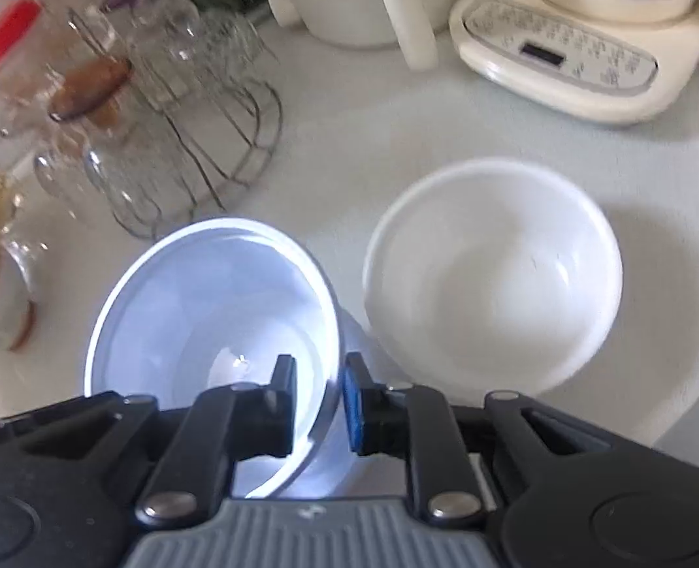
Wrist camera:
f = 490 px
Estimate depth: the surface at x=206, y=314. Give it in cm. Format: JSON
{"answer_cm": 19}
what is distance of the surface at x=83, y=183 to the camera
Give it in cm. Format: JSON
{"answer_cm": 30}
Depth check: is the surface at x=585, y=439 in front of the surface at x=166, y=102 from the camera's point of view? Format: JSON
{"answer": true}
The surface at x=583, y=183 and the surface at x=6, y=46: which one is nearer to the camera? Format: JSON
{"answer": "surface at x=583, y=183"}
